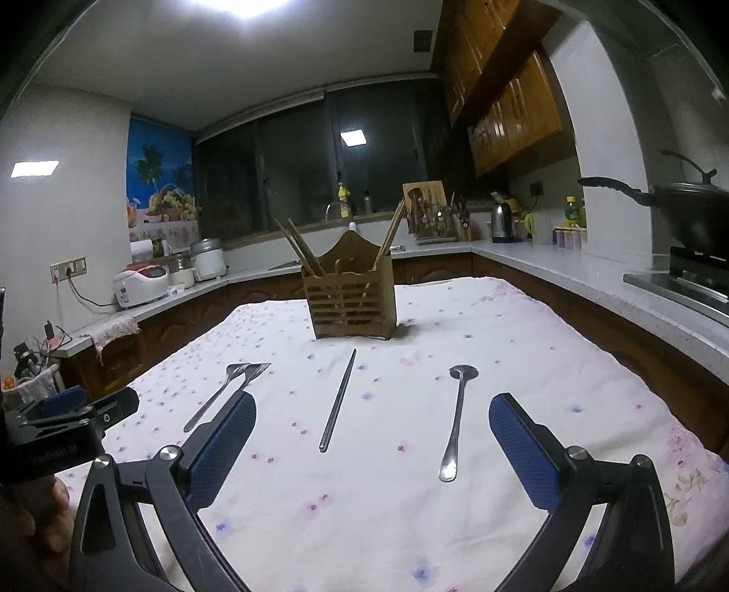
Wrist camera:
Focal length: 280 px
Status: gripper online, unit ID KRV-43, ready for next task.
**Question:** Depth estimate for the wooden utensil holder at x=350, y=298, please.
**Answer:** 45.2 centimetres

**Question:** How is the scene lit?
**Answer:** It is lit by a bright ceiling light, with dark windows behind.

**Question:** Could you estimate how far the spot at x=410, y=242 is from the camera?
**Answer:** 179.4 centimetres

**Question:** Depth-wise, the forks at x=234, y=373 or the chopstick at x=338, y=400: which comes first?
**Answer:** the chopstick

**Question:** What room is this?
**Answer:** A kitchen

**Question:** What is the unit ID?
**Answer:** KRV-43

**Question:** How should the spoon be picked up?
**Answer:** Grip it by the middle of its handle

